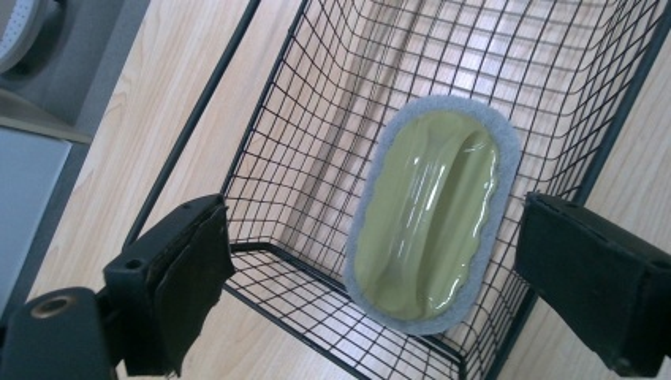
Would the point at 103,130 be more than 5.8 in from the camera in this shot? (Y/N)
Y.
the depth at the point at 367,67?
Approximately 24.0 cm.
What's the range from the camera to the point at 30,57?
144.4 cm, roughly.
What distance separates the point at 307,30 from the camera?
Somewhere near 26.3 cm.
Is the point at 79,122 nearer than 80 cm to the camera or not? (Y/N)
N.
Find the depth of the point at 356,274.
The camera is 19.1 cm from the point at 356,274.
